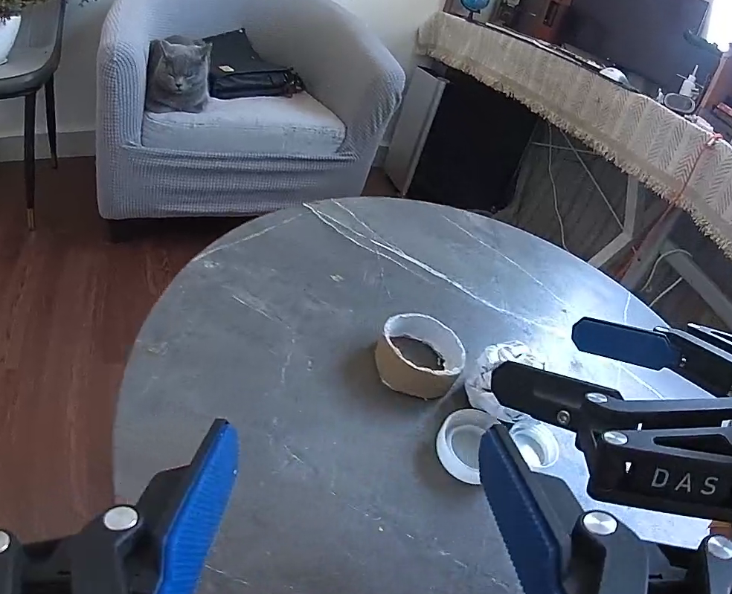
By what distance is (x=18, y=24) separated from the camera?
0.792m

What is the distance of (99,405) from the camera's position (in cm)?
70.9

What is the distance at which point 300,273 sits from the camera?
296mm

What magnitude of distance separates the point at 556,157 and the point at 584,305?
4.692 ft

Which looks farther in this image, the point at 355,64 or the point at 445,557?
the point at 355,64

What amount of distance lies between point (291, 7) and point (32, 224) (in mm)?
974

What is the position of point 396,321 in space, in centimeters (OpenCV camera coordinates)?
(1.8, 1.4, 26.2)

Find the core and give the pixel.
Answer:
(420, 357)

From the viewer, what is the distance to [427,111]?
4.920ft

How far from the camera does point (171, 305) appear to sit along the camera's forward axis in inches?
9.52

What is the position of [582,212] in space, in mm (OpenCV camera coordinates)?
(782, -308, 1507)

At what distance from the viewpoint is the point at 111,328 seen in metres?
0.849

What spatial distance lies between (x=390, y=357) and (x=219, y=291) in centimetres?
10.8

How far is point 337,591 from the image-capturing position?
15.0cm

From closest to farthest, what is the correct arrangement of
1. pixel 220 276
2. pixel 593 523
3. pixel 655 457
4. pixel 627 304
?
pixel 593 523 → pixel 655 457 → pixel 220 276 → pixel 627 304

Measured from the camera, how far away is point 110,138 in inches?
32.16

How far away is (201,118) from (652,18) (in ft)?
4.630
